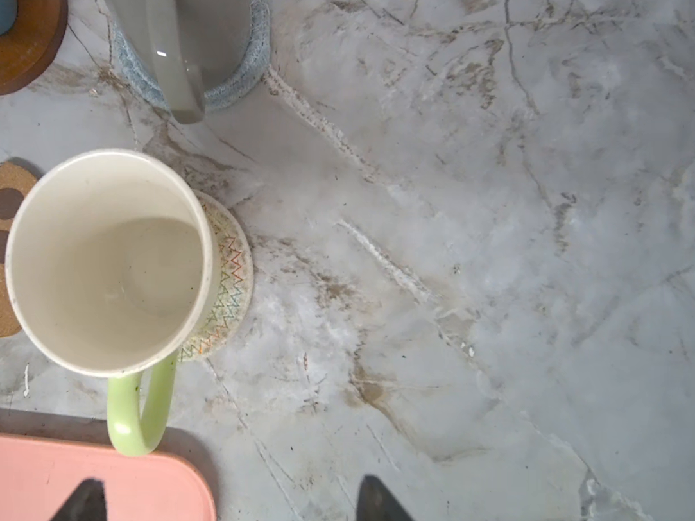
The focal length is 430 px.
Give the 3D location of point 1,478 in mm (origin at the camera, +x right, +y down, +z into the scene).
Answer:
(-210, 127, 221)

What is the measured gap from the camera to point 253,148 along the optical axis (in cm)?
27.2

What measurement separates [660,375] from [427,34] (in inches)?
9.21

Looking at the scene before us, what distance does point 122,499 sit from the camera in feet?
0.774

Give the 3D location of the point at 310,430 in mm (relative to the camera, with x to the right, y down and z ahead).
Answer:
(-25, 95, 265)

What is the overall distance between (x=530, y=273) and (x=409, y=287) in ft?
0.234

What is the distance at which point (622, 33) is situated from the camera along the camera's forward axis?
0.324 meters

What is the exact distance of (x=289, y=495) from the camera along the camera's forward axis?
26.0 centimetres

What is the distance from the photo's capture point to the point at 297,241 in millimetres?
273

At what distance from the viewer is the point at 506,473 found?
0.940ft

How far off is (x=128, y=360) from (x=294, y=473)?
5.67 inches

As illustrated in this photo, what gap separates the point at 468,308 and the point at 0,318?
289 millimetres

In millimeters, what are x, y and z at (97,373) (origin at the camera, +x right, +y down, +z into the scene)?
(-92, 40, 143)

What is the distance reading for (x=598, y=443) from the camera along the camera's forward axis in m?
0.299

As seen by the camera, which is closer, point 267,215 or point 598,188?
point 267,215

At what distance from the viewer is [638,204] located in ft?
1.035

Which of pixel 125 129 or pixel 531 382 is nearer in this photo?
pixel 125 129

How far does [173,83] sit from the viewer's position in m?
0.174

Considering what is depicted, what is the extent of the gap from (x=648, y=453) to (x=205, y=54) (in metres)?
0.327

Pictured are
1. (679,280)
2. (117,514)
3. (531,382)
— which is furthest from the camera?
(679,280)

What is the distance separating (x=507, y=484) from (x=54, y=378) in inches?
10.95

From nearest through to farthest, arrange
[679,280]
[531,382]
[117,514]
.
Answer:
[117,514] < [531,382] < [679,280]

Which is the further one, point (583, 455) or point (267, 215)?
point (583, 455)
